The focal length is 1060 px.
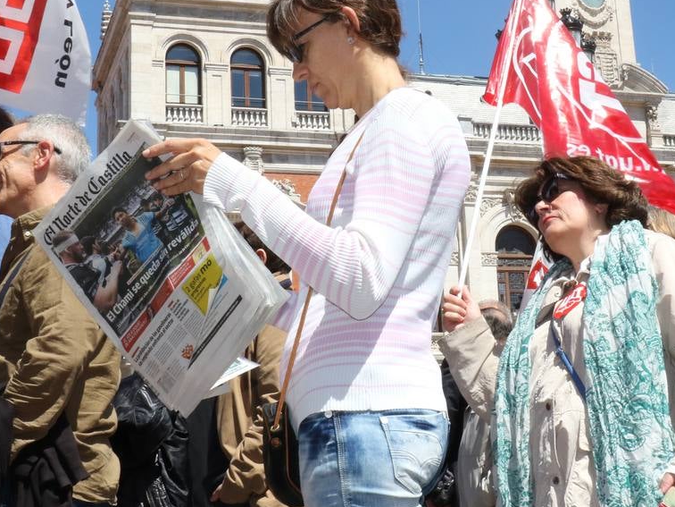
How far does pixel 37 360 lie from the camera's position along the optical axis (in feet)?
10.2

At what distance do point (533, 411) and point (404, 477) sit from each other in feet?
2.97

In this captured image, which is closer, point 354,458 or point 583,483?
point 354,458

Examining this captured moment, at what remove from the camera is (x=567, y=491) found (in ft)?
9.00

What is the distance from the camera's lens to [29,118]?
12.0 ft

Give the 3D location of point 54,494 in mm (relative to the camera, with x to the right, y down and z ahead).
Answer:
(-813, 687, 3123)

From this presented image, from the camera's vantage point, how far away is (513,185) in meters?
24.3

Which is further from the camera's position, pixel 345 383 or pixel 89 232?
pixel 89 232

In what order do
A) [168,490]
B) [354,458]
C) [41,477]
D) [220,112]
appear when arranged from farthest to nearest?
[220,112]
[168,490]
[41,477]
[354,458]

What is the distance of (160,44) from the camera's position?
23857mm

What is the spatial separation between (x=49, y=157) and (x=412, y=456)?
6.21 ft

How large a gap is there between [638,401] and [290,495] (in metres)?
0.93

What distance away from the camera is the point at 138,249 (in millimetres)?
2441

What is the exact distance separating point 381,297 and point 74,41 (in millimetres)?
3191

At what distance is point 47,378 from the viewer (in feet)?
10.2

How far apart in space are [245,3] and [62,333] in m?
22.1

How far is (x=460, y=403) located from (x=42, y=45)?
9.07 feet

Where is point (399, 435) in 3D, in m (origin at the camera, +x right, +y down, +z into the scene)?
(0.12, 0.35, 2.10)

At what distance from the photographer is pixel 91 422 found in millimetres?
3349

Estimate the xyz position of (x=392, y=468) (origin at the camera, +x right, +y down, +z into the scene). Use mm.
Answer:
(106, 414, 2076)

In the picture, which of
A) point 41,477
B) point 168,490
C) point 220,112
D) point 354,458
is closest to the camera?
point 354,458

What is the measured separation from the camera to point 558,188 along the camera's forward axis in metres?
3.17

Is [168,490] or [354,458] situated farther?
[168,490]
